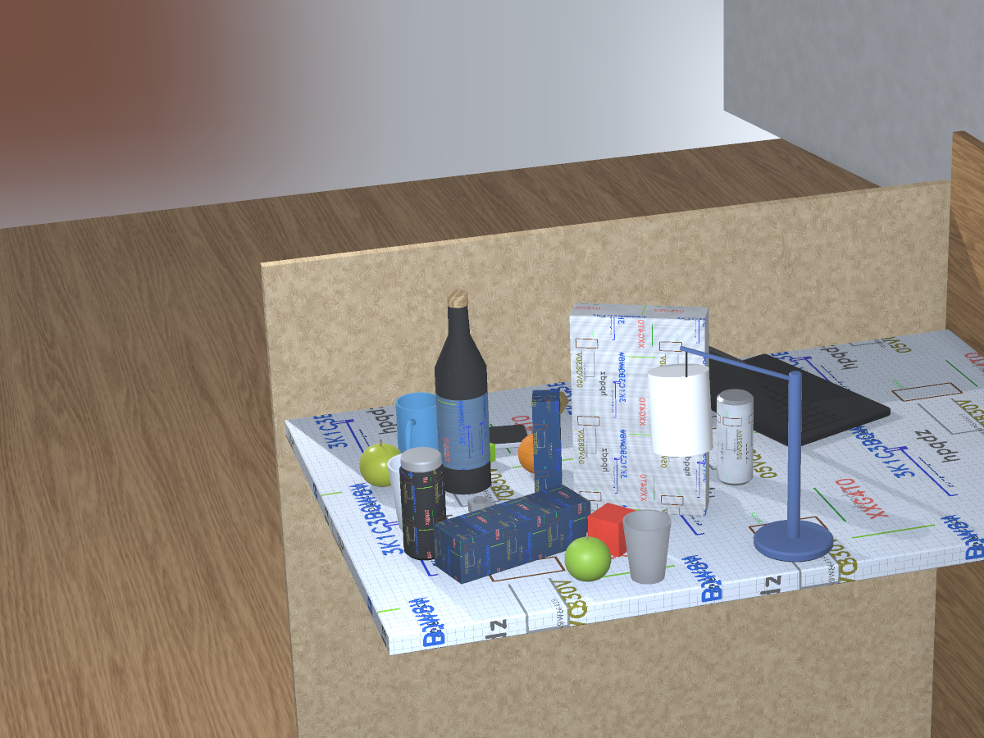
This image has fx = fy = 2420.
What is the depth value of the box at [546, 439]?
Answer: approx. 3.40 metres
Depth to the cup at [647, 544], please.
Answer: approx. 3.23 metres
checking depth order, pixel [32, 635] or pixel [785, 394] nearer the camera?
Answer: pixel [785, 394]
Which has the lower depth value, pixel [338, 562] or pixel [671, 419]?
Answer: pixel [671, 419]
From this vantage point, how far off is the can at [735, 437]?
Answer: approx. 3.51 metres
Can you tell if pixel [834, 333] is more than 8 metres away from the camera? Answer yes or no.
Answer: no
